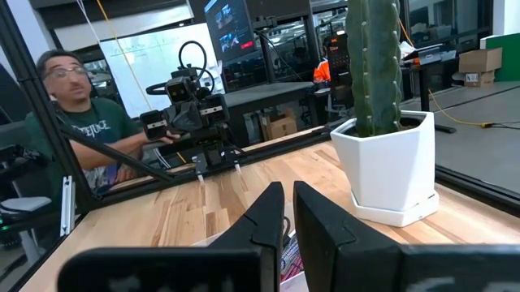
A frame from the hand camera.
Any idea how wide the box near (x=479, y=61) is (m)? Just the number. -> 0.36
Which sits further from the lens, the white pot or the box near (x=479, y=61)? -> box
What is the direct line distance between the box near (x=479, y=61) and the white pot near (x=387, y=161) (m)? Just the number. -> 5.35
